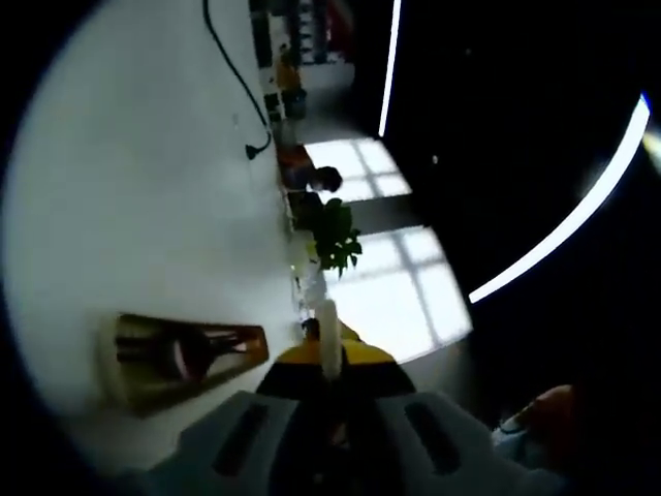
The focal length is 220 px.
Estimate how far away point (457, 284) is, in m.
2.653
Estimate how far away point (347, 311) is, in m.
2.489
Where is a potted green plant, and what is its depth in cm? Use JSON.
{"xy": [338, 247], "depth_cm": 104.8}
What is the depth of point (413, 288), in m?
2.629
